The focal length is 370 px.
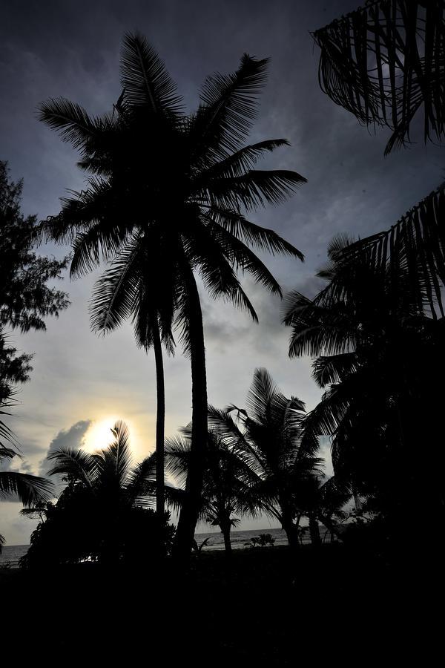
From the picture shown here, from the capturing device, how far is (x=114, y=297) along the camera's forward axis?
10.7m

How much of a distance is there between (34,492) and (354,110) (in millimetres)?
11470

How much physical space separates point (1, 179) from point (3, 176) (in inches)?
5.2

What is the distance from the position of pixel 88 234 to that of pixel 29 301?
548 centimetres

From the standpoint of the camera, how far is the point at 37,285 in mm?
13562

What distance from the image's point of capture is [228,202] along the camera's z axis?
960cm

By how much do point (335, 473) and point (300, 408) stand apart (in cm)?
347

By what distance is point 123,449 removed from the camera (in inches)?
472

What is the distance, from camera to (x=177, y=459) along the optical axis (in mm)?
15328

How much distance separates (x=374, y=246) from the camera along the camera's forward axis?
192cm

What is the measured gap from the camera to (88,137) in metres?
9.18

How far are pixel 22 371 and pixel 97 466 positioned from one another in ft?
14.9

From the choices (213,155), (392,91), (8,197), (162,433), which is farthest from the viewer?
(8,197)

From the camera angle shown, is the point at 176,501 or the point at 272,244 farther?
the point at 176,501

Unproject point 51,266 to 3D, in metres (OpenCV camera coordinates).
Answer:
(-6.45, -2.56, 13.91)

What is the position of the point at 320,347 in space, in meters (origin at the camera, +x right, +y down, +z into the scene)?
(2.94, 0.41, 11.12)

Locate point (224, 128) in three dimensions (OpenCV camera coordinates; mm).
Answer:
(46, -5132, 9195)

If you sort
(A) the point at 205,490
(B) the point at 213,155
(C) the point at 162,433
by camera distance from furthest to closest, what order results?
(A) the point at 205,490 → (C) the point at 162,433 → (B) the point at 213,155

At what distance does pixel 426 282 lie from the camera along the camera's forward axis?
5.89 feet

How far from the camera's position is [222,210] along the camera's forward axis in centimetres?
959

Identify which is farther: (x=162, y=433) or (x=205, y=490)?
(x=205, y=490)

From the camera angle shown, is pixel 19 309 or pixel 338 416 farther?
pixel 19 309

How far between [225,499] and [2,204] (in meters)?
15.7
